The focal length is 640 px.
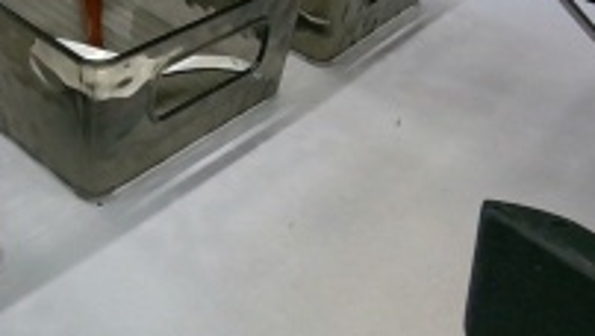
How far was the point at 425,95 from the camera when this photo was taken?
0.423 meters

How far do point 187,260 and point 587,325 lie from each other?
0.215 m

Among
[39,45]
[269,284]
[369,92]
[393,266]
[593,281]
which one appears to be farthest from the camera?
[369,92]

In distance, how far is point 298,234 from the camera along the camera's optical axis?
1.003 ft

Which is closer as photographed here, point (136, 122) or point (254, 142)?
point (136, 122)

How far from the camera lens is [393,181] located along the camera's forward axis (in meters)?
0.352

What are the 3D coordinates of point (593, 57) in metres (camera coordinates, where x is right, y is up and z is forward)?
(0.208, 0.079, 0.508)

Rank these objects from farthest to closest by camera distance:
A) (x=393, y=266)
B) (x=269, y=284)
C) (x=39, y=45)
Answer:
(x=393, y=266) → (x=269, y=284) → (x=39, y=45)

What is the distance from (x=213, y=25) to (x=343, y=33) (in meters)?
0.147

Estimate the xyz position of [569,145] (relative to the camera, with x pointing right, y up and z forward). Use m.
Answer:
(0.157, 0.012, 0.413)

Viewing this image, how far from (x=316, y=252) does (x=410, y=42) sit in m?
0.225

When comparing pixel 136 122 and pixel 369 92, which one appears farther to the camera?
pixel 369 92

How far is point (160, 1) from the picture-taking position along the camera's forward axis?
41.7 cm

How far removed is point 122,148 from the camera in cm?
28.1

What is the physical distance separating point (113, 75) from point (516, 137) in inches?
10.10

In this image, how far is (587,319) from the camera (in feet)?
0.259

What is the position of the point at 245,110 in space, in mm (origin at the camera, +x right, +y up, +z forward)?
(-30, 32, 364)

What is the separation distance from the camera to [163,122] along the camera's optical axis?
0.971ft

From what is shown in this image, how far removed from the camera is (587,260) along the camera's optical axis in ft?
0.265

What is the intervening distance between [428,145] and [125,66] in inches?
7.67

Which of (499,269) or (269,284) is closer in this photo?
(499,269)

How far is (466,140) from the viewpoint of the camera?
1.296 feet

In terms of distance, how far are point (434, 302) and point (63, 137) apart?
180 millimetres
